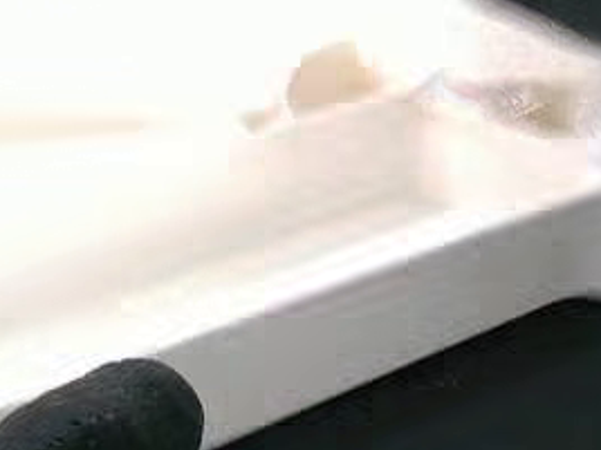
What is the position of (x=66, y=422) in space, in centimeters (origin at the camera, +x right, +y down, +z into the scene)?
(-2.0, 1.7, 8.0)

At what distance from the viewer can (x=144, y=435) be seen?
0.09 meters

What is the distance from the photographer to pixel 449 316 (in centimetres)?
20.6

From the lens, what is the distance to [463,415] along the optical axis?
20.6cm

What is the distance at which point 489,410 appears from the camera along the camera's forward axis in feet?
0.68

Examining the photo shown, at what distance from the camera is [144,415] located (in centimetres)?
8.6

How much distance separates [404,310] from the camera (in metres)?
0.20

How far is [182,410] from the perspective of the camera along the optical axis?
0.317 feet

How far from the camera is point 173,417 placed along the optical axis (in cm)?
9.2

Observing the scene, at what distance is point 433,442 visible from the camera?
201mm
